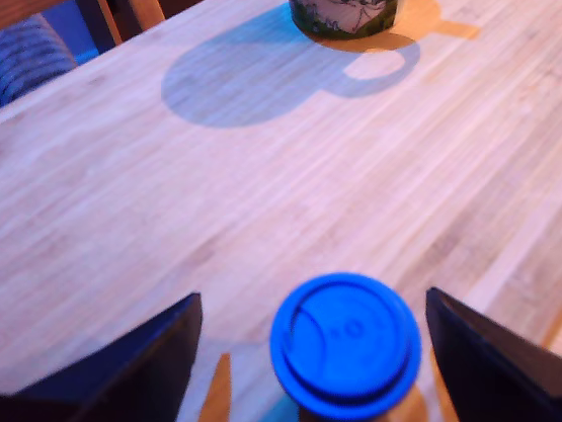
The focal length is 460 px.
**Question:** How far does the camera sit from pixel <45, 132>?
(1) 12.4 cm
(2) 6.4 cm
(3) 23.8 cm
(4) 45.7 cm
**Answer:** 3

**Question:** What is the depth value of pixel <338, 261>?
(1) 17.2 cm
(2) 27.0 cm
(3) 7.0 cm
(4) 11.0 cm
**Answer:** 1

**Question:** Need the closer of pixel <405, 148> and pixel <401, 336> to the camera.
(1) pixel <405, 148>
(2) pixel <401, 336>
**Answer:** 2

**Question:** what is distance of pixel <454, 355> to the camera
(1) 35.4 cm
(2) 64.5 cm
(3) 19.4 cm
(4) 10.7 cm
**Answer:** 4

**Question:** Need the farther of pixel <297, 182> and pixel <475, 327> from the camera.
(1) pixel <475, 327>
(2) pixel <297, 182>
**Answer:** 2

